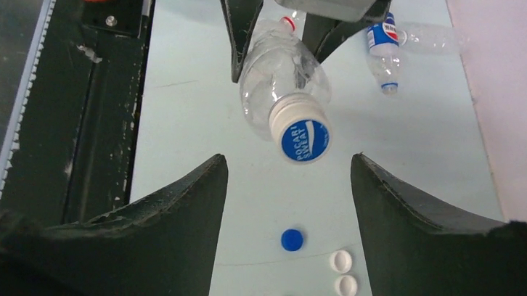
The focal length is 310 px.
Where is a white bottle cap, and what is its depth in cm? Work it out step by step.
Pixel: (300, 128)
Edge pixels: (284, 97), (315, 160)
Size in pixels = √((315 - 284)² + (160 - 97)²) = 70 px
Physical size ≈ 3.6 cm
Depth = focal length · physical size / size in pixels = 310 · 3.6 / 70 = 15.9 cm
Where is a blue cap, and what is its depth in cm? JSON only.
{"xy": [292, 239], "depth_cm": 44.3}
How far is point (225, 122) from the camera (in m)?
0.467
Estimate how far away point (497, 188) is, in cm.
67.9
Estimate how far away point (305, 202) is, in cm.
47.8
